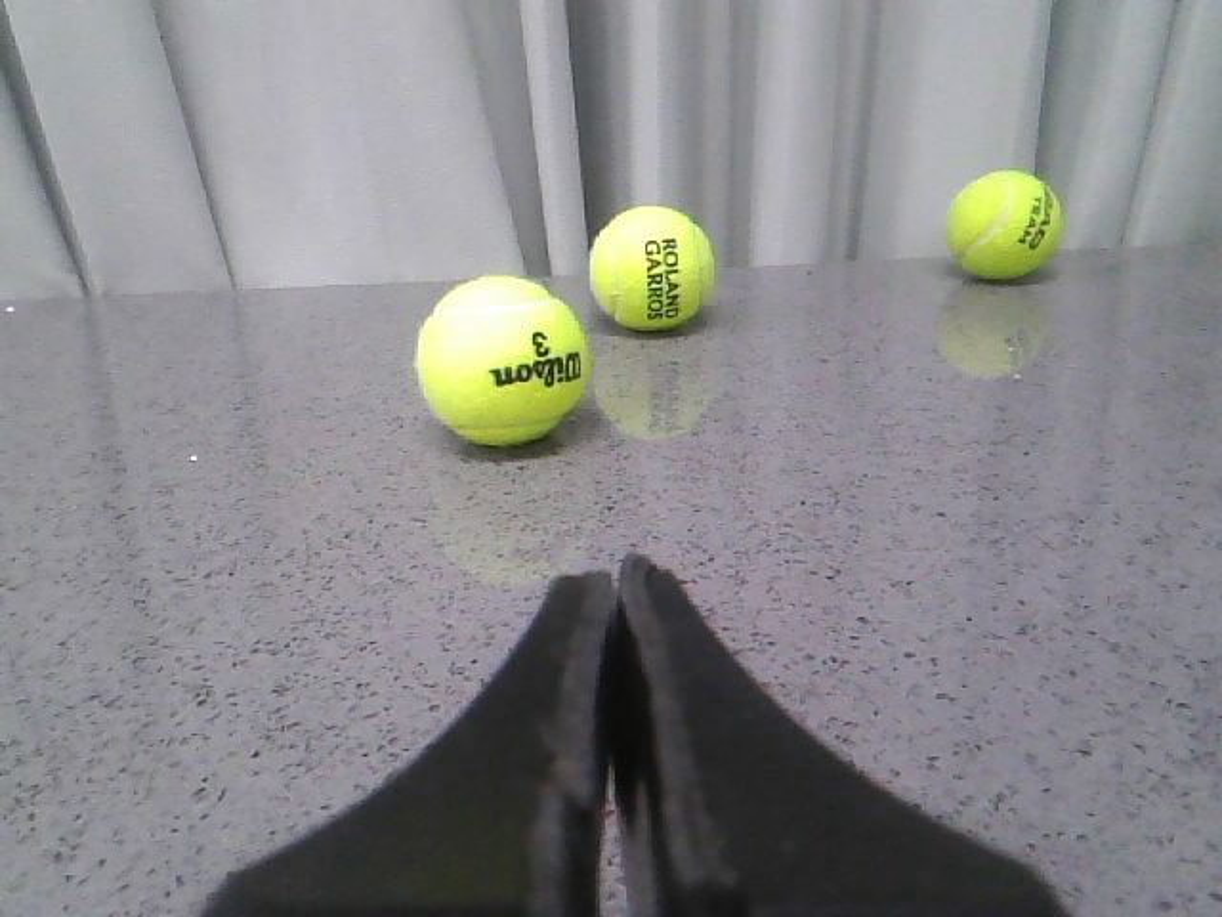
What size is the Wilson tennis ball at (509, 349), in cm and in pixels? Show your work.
Real size ~ 6.5 cm
Edges: (443, 423), (556, 298)
Size in the image = sqrt((556 - 443)**2 + (423 - 298)**2) = 169 px
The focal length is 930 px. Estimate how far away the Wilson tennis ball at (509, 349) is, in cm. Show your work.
Depth = focal length * real size / size in the image = 930 * 6.5 / 169 = 35.8 cm
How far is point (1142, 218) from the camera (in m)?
0.641
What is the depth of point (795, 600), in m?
0.273
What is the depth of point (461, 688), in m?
0.242
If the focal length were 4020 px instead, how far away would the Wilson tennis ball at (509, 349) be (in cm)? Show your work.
Depth = focal length * real size / size in the image = 4020 * 6.5 / 169 = 154.6 cm
